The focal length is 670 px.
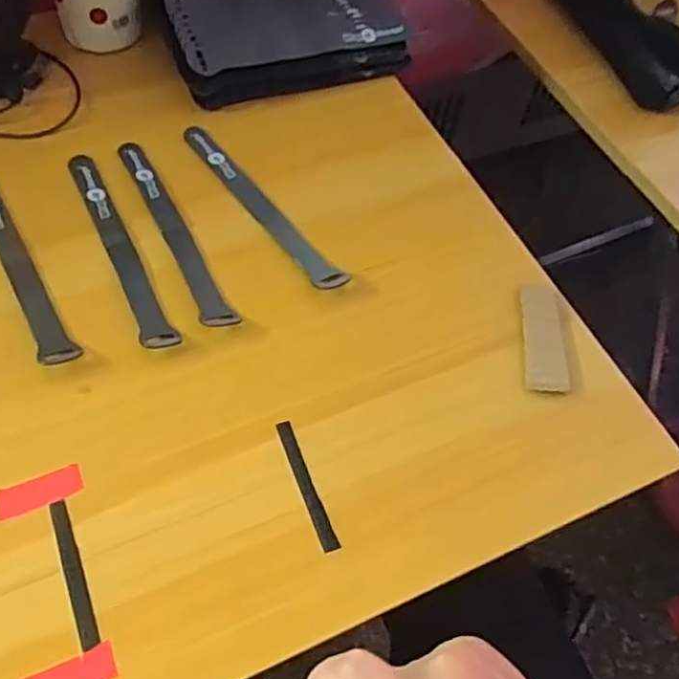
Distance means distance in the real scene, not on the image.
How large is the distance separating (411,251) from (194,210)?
16.5 centimetres

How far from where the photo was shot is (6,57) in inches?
21.07

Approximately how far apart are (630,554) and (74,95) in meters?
0.936

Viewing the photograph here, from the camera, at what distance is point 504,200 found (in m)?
1.299

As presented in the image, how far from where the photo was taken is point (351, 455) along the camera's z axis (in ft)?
1.329

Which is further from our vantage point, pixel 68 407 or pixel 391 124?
pixel 391 124

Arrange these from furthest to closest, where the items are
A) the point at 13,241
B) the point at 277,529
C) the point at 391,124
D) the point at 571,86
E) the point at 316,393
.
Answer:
the point at 571,86 > the point at 391,124 > the point at 13,241 > the point at 316,393 > the point at 277,529

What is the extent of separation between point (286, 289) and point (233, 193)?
0.324 feet

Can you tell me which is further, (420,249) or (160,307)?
(420,249)

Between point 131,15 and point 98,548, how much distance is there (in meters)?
0.449

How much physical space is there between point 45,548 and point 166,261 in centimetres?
20.7

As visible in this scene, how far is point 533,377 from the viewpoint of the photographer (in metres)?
0.450

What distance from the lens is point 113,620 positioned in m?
0.348

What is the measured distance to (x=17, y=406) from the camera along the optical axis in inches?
15.96

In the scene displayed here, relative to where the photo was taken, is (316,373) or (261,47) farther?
(261,47)

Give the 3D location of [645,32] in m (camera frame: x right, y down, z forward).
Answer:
(0.295, -0.298, 0.674)

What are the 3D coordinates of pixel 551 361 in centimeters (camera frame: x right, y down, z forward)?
(14.2, 1.5, 45.6)

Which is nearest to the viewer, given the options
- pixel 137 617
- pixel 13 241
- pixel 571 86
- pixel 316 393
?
pixel 137 617

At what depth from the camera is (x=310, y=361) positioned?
17.24 inches

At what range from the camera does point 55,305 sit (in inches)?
17.40

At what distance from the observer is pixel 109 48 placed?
58.1cm

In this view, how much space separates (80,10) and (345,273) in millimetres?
326

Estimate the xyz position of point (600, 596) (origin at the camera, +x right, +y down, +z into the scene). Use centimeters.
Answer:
(37.3, 37.0, 96.9)
